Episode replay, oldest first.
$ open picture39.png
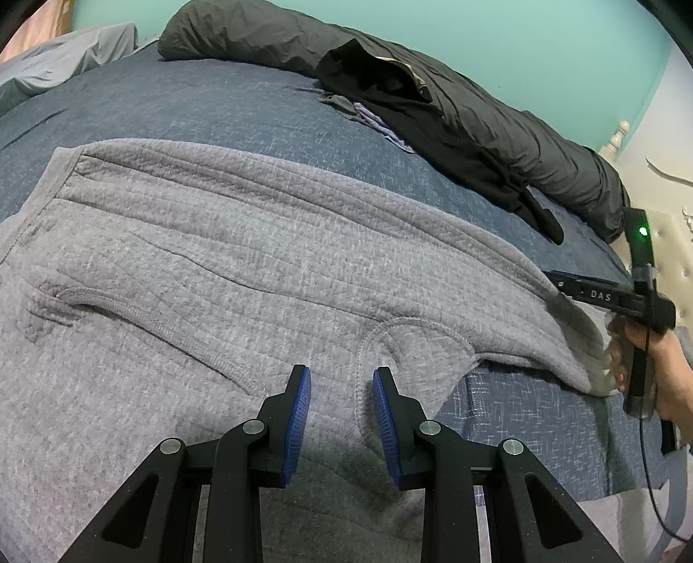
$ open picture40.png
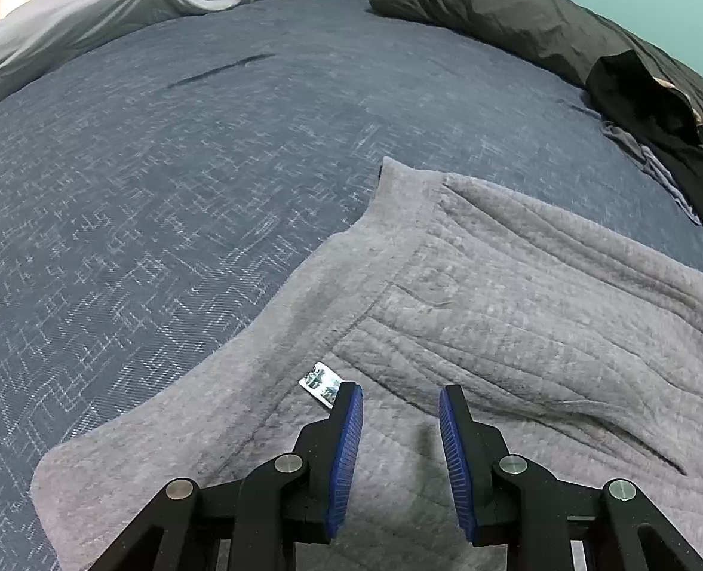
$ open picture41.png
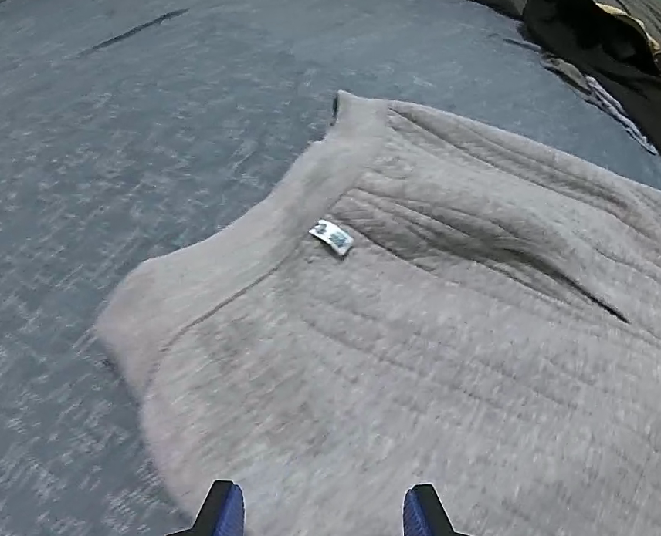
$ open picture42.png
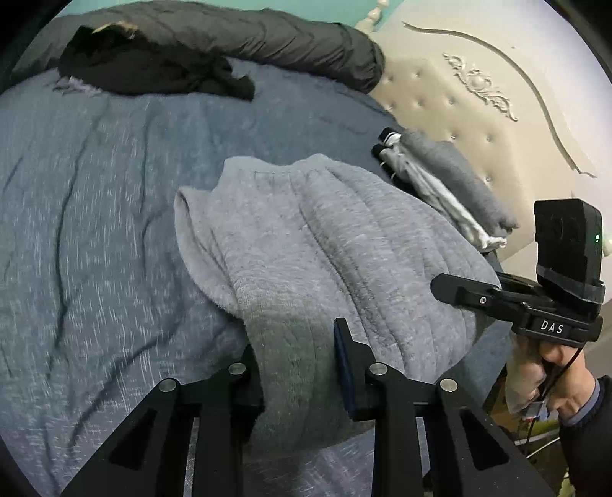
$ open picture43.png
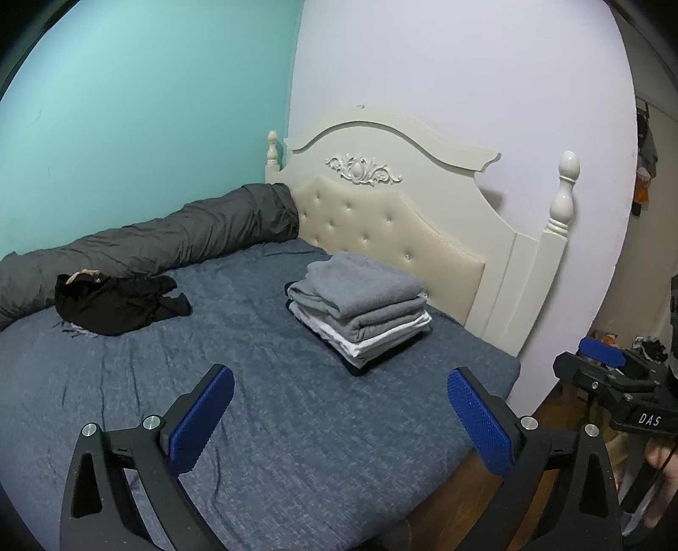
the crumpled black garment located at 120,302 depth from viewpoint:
67.3 cm
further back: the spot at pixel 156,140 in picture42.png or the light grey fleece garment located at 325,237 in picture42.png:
the spot at pixel 156,140 in picture42.png
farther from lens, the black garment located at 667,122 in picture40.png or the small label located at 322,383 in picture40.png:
the black garment
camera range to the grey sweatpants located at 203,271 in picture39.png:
13.7 cm
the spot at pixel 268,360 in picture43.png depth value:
62.4 cm
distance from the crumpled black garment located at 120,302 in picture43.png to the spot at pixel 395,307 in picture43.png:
90.9 cm
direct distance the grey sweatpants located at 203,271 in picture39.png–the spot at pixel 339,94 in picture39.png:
51.9 cm
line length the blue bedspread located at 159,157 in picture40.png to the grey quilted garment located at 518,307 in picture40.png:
26.7 cm
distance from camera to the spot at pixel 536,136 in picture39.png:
69.1 cm
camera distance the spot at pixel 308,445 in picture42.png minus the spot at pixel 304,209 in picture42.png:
-9.8 cm
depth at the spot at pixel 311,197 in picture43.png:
112.7 cm
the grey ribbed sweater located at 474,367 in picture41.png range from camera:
23.4 cm
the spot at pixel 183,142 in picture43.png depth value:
100.2 cm
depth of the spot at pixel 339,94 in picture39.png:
48.5 cm
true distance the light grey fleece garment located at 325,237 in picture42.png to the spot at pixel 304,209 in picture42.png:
3.2 cm
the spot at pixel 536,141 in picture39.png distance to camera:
68.4 cm
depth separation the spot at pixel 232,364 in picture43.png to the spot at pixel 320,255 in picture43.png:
53.3 cm
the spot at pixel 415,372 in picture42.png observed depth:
11.6 cm
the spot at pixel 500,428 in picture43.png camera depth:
6.6 cm
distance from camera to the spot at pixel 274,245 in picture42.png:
15.0 cm
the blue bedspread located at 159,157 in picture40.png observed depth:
24.5 cm
